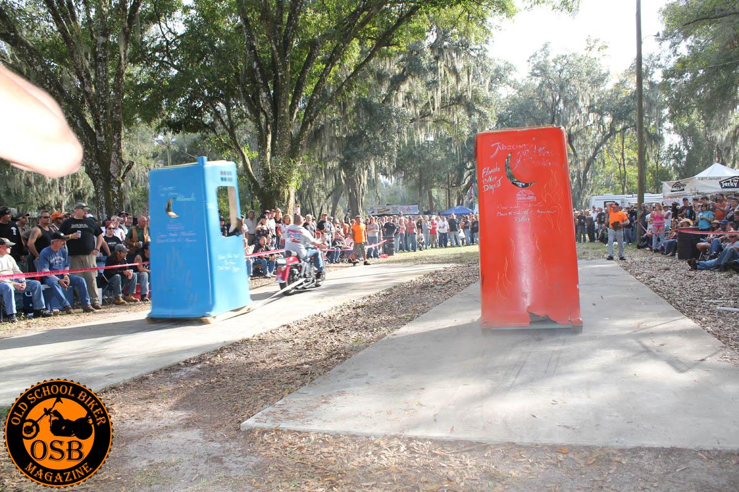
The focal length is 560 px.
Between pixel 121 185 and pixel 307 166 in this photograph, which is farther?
pixel 307 166

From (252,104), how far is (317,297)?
1044 cm

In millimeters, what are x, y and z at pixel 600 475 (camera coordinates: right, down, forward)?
(1331, 1324, 3242)

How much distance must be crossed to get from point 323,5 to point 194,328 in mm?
13490

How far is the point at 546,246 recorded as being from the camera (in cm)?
669

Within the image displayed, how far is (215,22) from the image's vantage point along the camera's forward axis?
18.0 meters

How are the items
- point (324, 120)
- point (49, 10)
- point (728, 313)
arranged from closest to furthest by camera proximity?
1. point (728, 313)
2. point (49, 10)
3. point (324, 120)

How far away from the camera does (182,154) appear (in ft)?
149

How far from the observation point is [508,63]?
4419cm

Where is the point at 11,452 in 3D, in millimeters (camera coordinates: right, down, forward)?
(-1855, 1074, 2918)

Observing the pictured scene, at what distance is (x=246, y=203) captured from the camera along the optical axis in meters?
50.2

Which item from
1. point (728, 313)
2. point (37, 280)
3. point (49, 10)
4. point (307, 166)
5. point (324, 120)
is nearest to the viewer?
point (728, 313)

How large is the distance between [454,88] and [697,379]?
2641 cm

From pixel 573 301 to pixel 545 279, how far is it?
16.0 inches

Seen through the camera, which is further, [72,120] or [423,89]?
[423,89]

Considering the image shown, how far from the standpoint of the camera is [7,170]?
26250 mm

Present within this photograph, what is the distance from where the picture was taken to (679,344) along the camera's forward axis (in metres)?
5.95

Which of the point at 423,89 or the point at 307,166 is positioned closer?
the point at 307,166

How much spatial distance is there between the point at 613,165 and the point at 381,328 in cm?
5942

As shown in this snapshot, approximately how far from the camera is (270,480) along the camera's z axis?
11.1 feet

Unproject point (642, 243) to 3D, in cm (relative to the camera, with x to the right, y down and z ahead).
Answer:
(1013, -10, 2089)

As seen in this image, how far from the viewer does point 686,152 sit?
47.7 m

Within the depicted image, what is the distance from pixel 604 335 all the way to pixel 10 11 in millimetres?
15311
